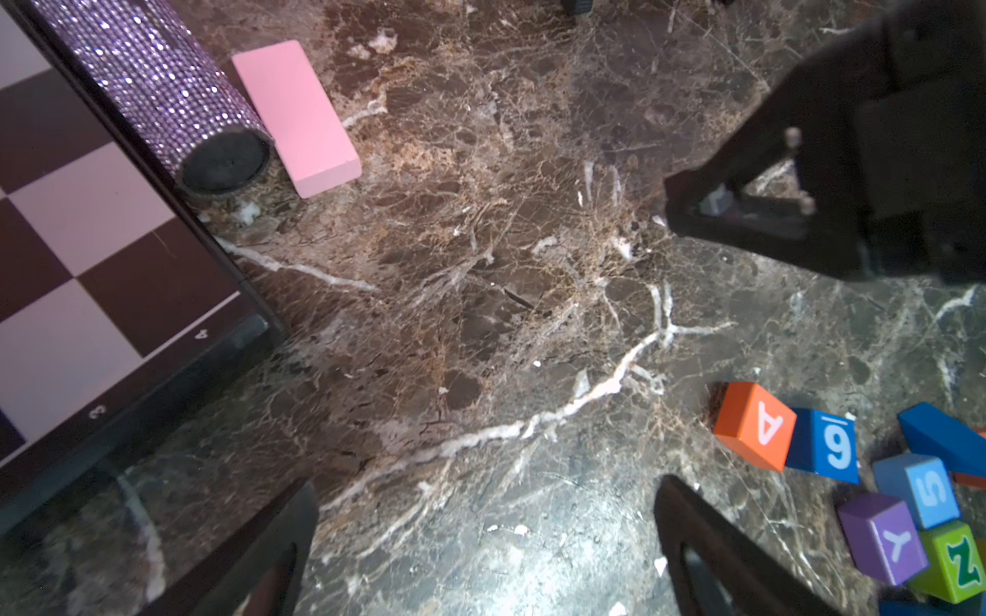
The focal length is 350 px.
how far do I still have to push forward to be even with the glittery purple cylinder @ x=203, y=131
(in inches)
approximately 2.6 inches
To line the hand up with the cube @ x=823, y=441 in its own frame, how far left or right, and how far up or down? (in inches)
6.8 inches to the right, 2.0 inches down
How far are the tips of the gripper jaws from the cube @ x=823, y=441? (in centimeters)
approximately 19.1 centimeters
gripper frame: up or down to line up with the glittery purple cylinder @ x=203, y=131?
up
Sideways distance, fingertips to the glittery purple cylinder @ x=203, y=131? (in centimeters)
9.5 centimeters to the left
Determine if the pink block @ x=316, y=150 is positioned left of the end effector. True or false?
true
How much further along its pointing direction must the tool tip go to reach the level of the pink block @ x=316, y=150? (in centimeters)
approximately 9.4 centimeters
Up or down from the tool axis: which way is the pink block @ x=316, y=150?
up
